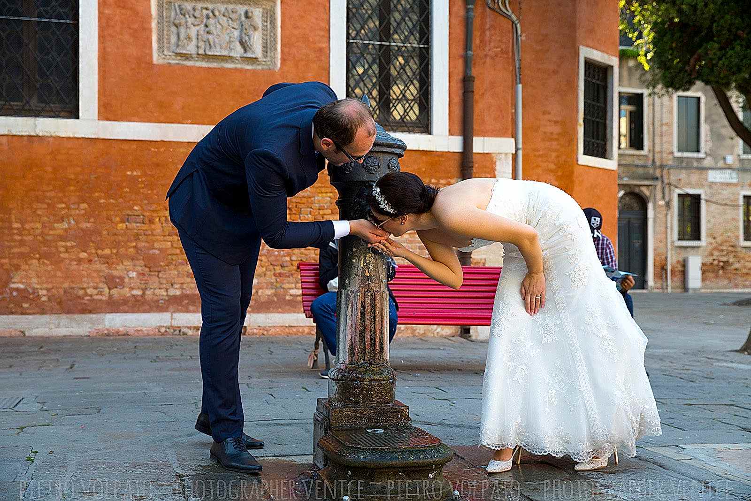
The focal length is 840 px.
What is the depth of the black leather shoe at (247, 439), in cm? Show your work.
Edge pixels: (196, 418), (261, 448)
Actual span across the view ≈ 34.5 cm
Span in the image = √((261 − 196)² + (448 − 418)²) = 72 px
Distance = focal length × actual span / span in the image = 840 × 34.5 / 72 = 402.5 cm
